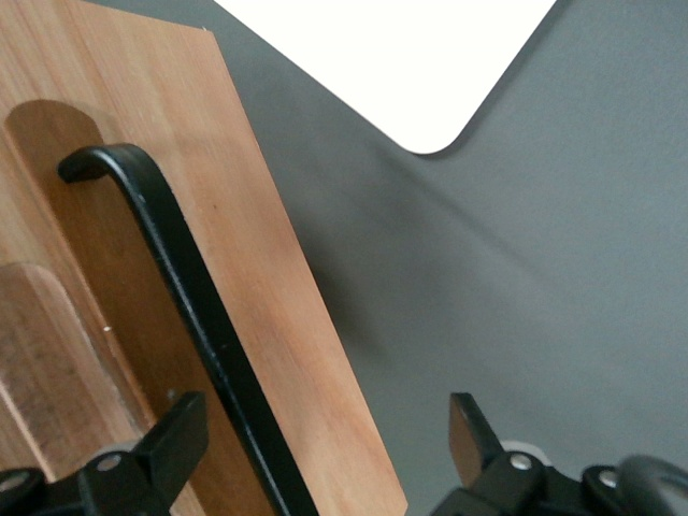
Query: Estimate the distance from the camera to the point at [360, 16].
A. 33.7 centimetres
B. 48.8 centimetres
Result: A
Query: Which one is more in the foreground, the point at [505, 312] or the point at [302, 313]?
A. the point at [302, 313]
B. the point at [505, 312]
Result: A
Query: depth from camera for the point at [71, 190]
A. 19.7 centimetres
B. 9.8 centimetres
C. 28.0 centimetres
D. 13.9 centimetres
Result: D
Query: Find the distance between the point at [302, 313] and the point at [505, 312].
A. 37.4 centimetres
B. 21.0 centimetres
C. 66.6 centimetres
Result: B
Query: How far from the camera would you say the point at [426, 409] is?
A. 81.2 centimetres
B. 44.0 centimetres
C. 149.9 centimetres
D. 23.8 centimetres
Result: B
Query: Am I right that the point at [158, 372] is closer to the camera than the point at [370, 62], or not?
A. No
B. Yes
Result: B
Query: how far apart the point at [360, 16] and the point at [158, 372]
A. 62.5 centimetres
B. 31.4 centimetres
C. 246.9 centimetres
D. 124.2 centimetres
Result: B
